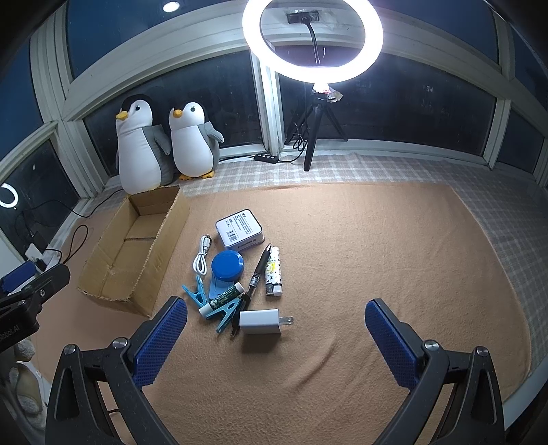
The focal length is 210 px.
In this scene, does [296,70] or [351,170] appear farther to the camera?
[351,170]

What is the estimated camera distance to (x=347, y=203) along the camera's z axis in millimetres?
405

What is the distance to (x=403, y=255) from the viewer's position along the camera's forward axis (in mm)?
309

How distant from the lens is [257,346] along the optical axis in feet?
0.81

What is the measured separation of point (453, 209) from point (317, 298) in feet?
1.30

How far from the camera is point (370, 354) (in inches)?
8.62

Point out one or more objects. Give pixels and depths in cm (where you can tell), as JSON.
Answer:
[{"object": "white cable", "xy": [201, 255]}, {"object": "blue round tin", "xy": [226, 265], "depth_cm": 31.1}, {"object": "black pen", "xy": [255, 277], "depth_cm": 29.7}, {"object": "lip balm tube", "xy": [222, 300], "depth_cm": 27.7}, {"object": "lighter", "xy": [274, 272], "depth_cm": 30.6}, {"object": "ring light", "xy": [311, 38]}]

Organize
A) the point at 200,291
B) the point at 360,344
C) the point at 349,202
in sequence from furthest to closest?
1. the point at 349,202
2. the point at 200,291
3. the point at 360,344

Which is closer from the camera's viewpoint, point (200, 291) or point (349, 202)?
point (200, 291)

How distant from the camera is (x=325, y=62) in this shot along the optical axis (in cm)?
31.3

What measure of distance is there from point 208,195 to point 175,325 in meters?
0.42

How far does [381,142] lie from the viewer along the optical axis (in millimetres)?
556

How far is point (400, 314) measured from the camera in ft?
0.81

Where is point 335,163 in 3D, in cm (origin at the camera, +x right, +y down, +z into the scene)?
(15.9, -19.6, 51.7)

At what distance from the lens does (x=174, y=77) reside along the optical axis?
16.20 inches

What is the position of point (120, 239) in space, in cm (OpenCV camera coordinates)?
(-35.1, 0.2, 38.8)

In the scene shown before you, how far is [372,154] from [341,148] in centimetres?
9.5

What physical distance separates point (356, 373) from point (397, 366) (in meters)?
0.18
